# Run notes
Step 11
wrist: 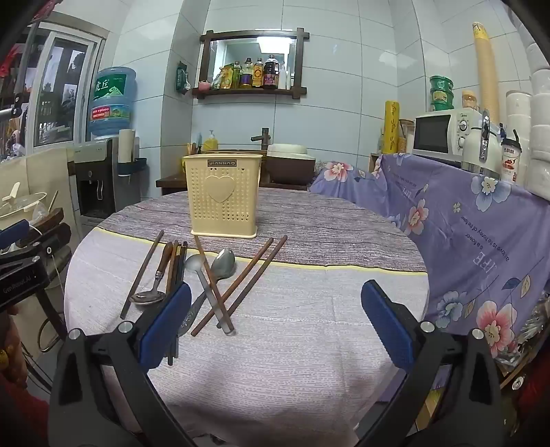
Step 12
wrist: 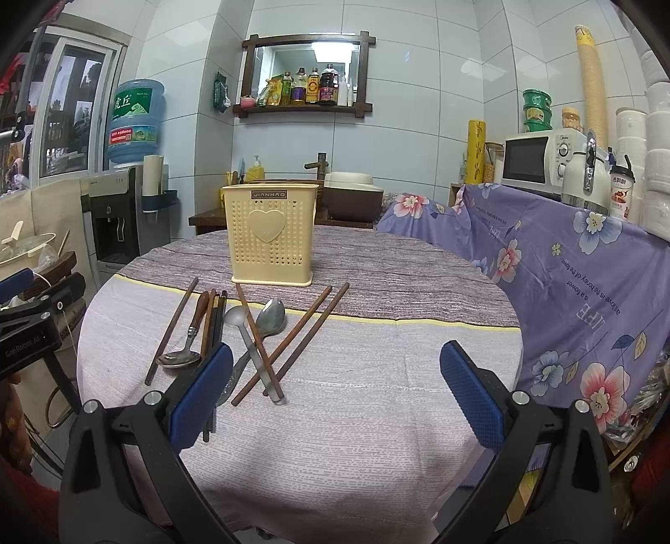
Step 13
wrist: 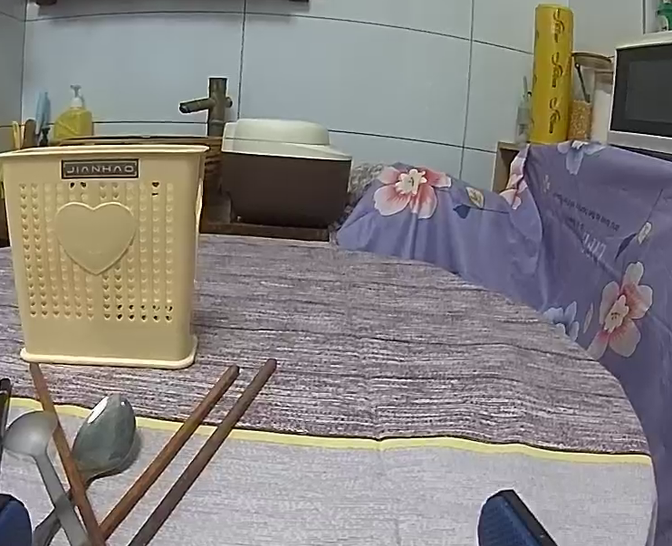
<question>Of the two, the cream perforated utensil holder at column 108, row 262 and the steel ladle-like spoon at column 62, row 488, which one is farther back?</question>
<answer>the cream perforated utensil holder</answer>
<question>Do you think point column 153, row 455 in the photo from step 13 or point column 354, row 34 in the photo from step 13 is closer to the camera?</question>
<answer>point column 153, row 455 in the photo from step 13</answer>
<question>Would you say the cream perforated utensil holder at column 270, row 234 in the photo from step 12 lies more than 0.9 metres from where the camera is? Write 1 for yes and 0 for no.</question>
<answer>0</answer>
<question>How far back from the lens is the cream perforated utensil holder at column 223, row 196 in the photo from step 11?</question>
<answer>0.375 metres</answer>
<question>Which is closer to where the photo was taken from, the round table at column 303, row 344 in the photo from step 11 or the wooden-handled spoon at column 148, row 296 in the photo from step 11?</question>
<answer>the round table</answer>
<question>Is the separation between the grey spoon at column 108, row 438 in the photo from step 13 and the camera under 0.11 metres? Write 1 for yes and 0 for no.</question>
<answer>0</answer>
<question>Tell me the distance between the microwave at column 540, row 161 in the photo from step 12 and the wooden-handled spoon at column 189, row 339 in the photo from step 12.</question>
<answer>1.121 metres</answer>
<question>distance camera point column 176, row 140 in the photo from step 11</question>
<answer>1.163 metres</answer>
